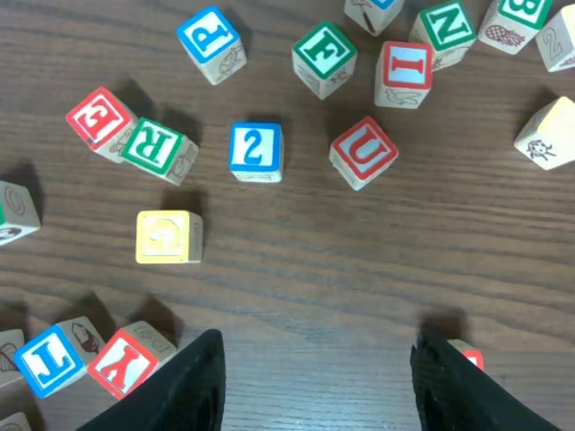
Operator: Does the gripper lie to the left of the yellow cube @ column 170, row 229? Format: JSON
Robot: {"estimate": false}
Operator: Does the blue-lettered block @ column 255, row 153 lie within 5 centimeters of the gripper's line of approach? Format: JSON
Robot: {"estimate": true}
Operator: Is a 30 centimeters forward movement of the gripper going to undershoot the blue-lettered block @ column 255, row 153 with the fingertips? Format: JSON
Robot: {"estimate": false}
